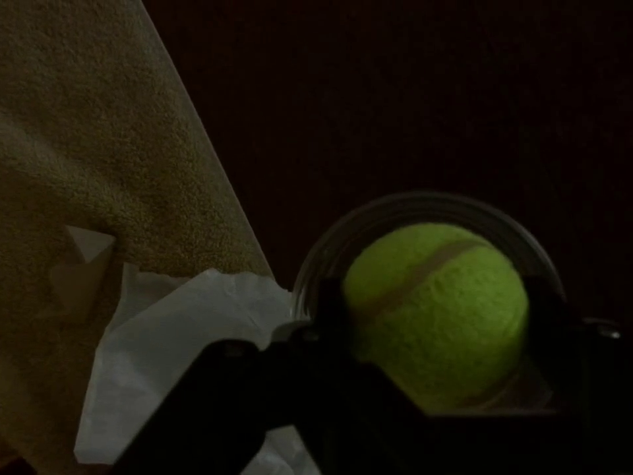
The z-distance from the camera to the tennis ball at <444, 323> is 0.13 meters.
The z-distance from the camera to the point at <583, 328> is 0.12 meters.
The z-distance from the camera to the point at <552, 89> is 0.24 meters.
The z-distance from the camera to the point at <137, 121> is 0.29 meters.
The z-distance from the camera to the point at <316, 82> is 0.27 meters.
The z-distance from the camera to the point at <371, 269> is 0.15 meters.
